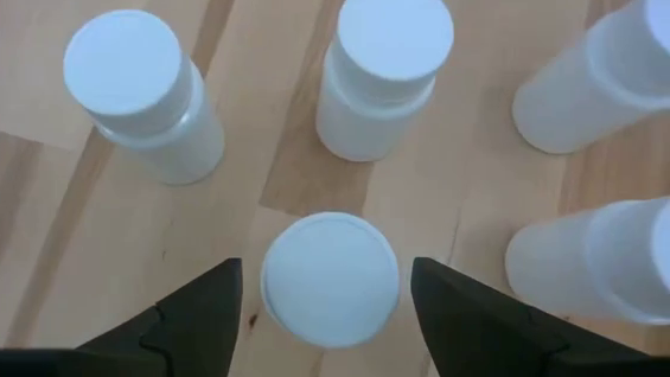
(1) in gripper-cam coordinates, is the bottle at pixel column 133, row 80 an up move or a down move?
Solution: up
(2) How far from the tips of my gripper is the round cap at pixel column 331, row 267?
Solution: 0.9 cm
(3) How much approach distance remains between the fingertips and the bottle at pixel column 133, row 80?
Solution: 2.2 cm
